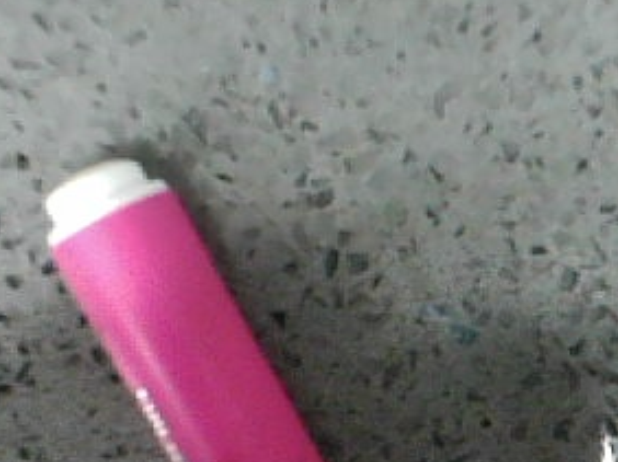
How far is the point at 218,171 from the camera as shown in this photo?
137mm

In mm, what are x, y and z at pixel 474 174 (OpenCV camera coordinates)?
(21, -7, 136)

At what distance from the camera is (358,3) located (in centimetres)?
13.7

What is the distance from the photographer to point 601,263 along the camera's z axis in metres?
0.135

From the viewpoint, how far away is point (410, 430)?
136 mm

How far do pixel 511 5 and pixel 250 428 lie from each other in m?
0.062

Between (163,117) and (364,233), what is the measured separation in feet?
0.095

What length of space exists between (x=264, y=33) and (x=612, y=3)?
4.4 centimetres

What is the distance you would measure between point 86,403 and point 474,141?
0.059m

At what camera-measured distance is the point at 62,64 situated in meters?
0.138

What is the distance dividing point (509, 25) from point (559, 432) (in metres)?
0.052

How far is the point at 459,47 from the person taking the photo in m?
0.136

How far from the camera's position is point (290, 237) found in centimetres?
13.7

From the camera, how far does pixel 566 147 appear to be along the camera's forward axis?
0.444ft

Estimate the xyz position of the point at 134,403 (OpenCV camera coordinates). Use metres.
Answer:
(-0.022, 0.022, 0.137)

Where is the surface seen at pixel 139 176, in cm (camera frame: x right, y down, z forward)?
(-1.9, -0.6, 12.6)

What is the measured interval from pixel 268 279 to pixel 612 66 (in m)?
0.051

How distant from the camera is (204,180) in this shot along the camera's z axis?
0.137 metres
